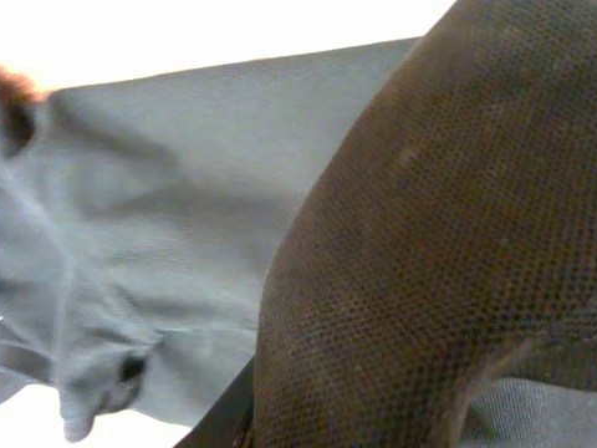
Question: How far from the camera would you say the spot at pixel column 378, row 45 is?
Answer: From the lens, the spot at pixel column 378, row 45 is about 0.147 m away.

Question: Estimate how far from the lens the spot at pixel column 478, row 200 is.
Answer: The spot at pixel column 478, row 200 appears at a camera distance of 0.063 m.

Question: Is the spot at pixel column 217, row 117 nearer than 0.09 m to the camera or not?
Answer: no

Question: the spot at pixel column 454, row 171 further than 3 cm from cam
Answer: yes

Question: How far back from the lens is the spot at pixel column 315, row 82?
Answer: Measured from the camera, the spot at pixel column 315, row 82 is 0.159 m away.

